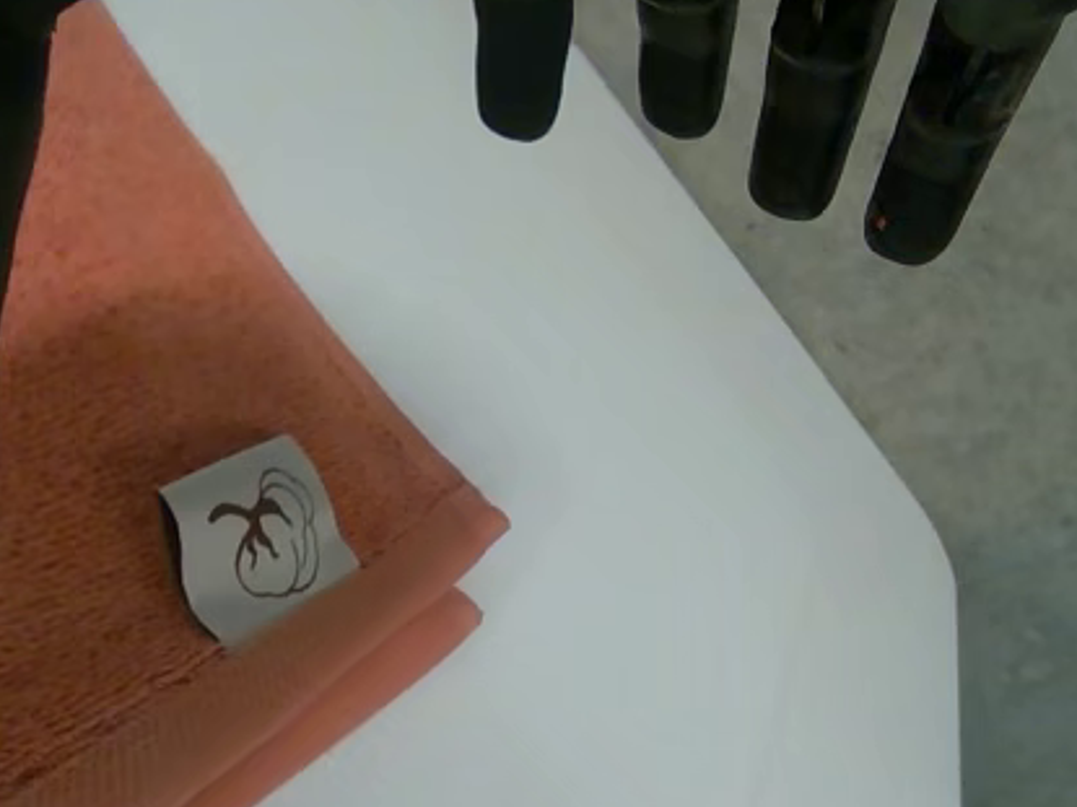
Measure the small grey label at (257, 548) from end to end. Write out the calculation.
True size ≈ 3.3 cm
Edges: (218, 463), (287, 614)
Apparent size = √((287 - 218)² + (614 - 463)²) = 166 px
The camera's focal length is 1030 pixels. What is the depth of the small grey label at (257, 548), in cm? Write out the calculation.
Distance = focal length · true size / apparent size = 1030 · 3.3 / 166 = 20.5 cm
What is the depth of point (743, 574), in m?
0.398
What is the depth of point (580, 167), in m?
0.498
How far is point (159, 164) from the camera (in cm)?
24.8
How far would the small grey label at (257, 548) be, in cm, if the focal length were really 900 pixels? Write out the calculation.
Distance = focal length · true size / apparent size = 900 · 3.3 / 166 = 17.9 cm
